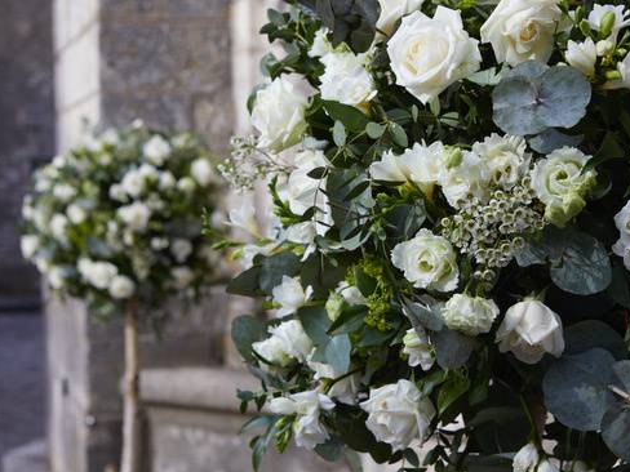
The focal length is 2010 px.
Please determine whether the large floral arrangement at (x=124, y=219) is closer to the camera than the surface at (x=338, y=244).
[a] Yes [b] No
Answer: b
Measure the surface at (x=425, y=279) to the large floral arrangement at (x=124, y=219), straight line.
[a] 2.4 m [b] 3.9 m
Answer: a
Is the surface at (x=593, y=263) less than 1 m out from the lens?
[a] Yes [b] No
Answer: b
What distance is the surface at (x=425, y=279) from the camera at?
[a] 1.8 m [b] 3.0 m
Answer: a
How far does the camera sit from the surface at (x=522, y=102)?
[a] 3.7 m [b] 1.8 m
Answer: b
